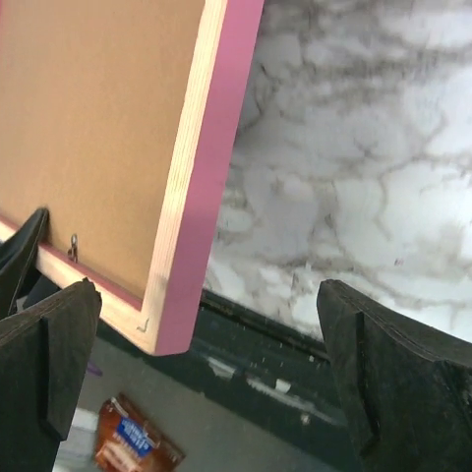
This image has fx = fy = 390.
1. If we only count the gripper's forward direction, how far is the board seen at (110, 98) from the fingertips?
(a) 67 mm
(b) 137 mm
(b) 137 mm
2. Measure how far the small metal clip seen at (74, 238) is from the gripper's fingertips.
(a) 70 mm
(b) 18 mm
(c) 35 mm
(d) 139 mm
(d) 139 mm
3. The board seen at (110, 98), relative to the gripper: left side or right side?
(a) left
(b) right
(a) left
